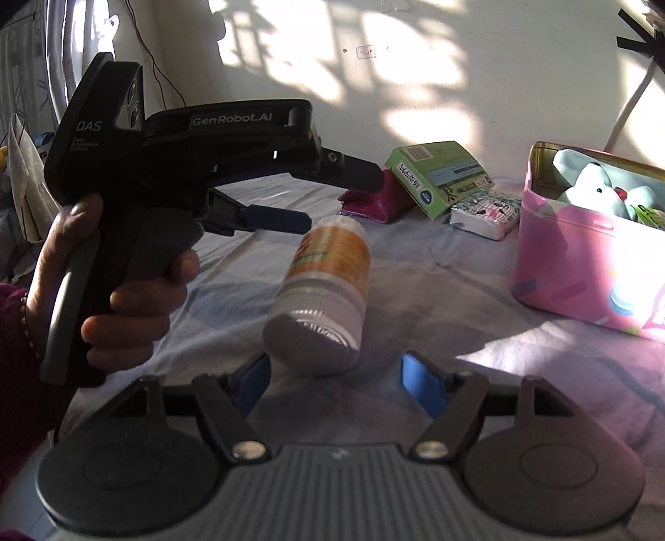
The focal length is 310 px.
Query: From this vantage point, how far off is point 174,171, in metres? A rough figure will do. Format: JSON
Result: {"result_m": 0.11}
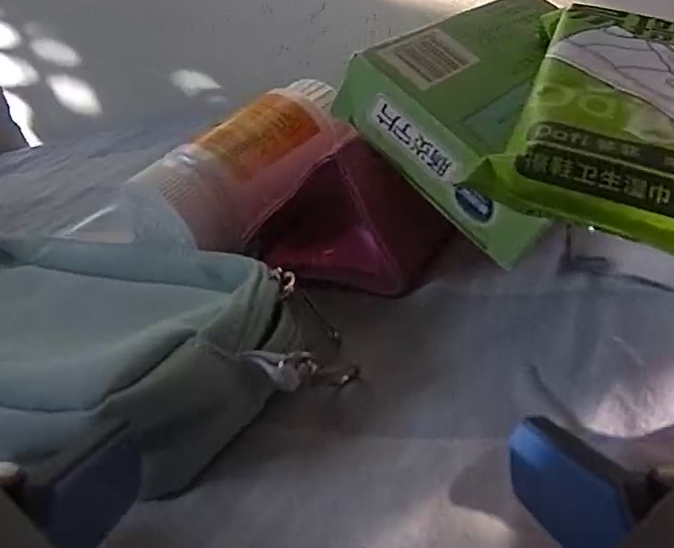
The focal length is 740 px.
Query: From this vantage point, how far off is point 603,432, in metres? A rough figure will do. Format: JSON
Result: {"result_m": 0.17}
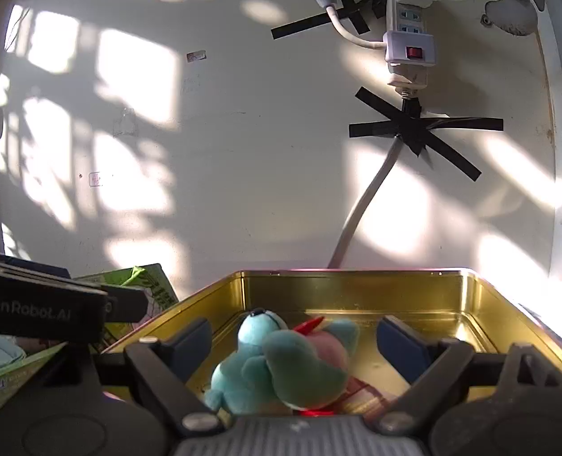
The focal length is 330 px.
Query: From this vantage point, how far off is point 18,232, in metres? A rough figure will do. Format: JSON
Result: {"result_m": 0.55}
